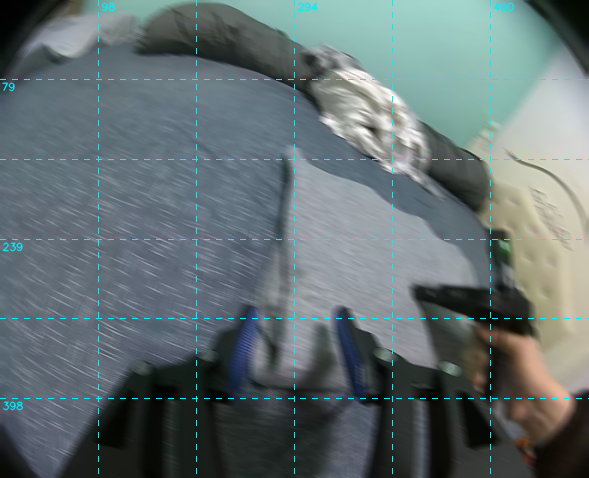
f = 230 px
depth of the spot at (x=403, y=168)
61.2 centimetres.
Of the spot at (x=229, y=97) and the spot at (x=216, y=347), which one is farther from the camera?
The spot at (x=229, y=97).
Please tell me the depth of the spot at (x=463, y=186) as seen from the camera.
84.8 centimetres.
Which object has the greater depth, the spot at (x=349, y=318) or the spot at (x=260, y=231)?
The spot at (x=260, y=231).
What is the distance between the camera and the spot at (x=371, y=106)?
49.6 centimetres.
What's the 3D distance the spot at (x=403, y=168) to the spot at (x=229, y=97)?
52.9 centimetres.
